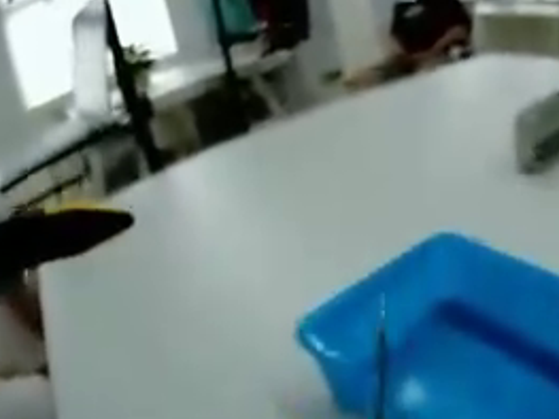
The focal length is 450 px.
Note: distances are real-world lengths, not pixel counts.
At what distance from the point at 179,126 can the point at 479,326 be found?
9.000 feet

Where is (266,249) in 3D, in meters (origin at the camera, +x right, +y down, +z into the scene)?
(-0.012, 0.038, 0.428)

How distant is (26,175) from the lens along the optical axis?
2.252ft

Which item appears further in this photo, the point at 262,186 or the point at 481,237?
the point at 262,186

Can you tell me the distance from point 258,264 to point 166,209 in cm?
23.9

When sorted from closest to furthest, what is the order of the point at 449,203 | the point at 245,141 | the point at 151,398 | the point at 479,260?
the point at 479,260
the point at 151,398
the point at 449,203
the point at 245,141

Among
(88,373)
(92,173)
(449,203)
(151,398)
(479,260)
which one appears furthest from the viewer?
(92,173)

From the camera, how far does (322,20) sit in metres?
4.154

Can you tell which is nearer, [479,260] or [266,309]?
[479,260]

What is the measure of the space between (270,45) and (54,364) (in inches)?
86.32

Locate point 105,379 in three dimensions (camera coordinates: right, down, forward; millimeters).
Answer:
(-142, 128, 319)

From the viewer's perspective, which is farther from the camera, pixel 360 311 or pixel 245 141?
pixel 245 141

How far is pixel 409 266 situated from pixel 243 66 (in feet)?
6.830

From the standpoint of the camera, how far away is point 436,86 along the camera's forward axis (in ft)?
2.821

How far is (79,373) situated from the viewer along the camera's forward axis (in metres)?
0.333

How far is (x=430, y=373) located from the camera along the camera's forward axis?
0.784ft

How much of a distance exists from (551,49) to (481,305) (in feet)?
10.329

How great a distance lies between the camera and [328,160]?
60.7 cm

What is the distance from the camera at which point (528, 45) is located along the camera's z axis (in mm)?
2701

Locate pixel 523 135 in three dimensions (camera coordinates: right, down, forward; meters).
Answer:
(0.249, -0.082, 0.414)

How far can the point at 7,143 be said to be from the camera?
347.2 cm

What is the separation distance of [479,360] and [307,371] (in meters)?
0.108

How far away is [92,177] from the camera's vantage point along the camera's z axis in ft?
7.005
